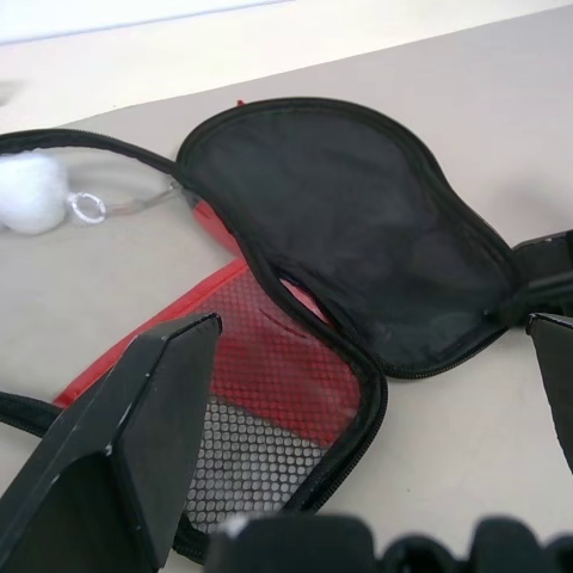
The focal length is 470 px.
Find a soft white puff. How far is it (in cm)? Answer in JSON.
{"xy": [18, 191], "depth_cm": 25.3}
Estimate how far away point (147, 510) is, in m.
0.065
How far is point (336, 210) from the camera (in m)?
0.304
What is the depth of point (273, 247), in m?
0.273
